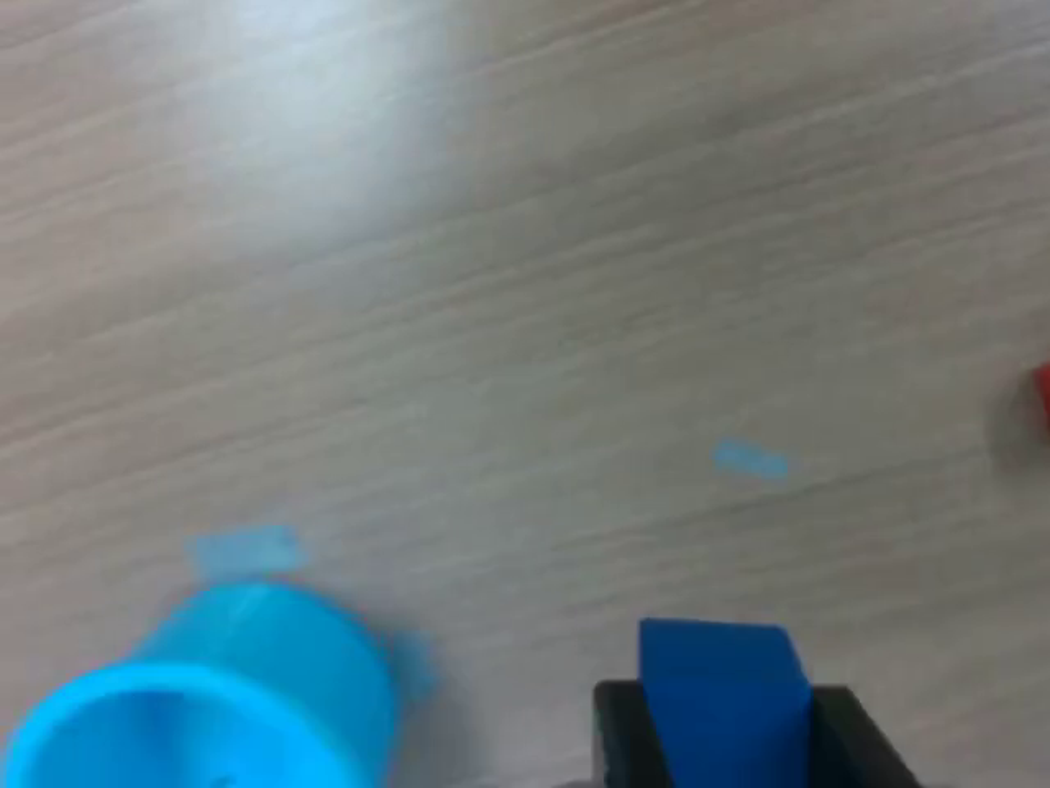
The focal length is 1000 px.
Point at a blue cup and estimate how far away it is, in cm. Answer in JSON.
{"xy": [260, 688], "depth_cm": 24.9}
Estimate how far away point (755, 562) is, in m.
0.304
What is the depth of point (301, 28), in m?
0.273
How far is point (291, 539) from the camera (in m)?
0.312
